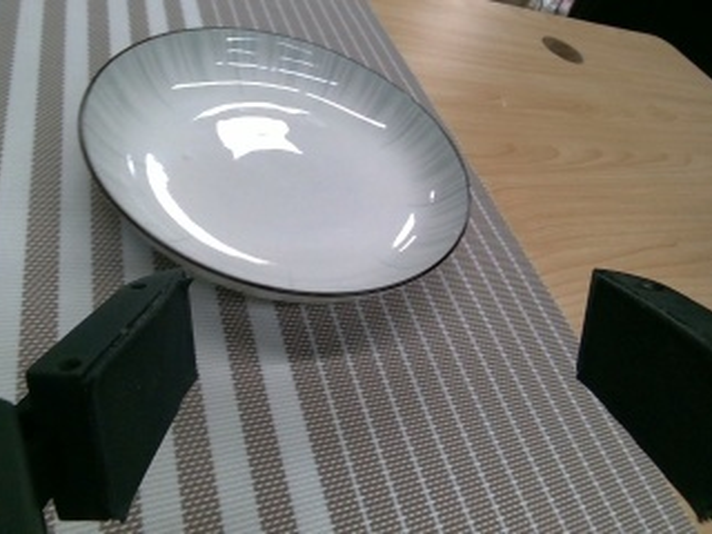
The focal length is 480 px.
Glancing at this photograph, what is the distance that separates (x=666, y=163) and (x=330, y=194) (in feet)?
1.073

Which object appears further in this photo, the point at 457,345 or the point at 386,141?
the point at 386,141

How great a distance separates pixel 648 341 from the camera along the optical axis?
7.8 centimetres

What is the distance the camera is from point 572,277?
10.99 inches

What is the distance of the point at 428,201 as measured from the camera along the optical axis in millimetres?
252

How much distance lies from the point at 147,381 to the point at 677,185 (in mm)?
443

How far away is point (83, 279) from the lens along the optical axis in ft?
0.593

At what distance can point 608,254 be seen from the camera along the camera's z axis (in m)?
0.305

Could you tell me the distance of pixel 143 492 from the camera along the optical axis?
14.5 cm

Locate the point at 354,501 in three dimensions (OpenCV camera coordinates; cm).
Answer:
(0.0, 8.0, 16.4)

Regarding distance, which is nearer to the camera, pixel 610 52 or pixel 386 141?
pixel 386 141

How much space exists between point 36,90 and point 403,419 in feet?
0.760

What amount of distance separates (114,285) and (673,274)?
325 mm

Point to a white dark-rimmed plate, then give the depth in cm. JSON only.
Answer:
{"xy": [268, 163], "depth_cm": 25.1}

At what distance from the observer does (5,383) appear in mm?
151

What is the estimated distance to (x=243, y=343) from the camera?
0.611ft

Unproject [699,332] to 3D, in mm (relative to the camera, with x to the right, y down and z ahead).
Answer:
(50, 9, 70)

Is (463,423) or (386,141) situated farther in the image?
(386,141)
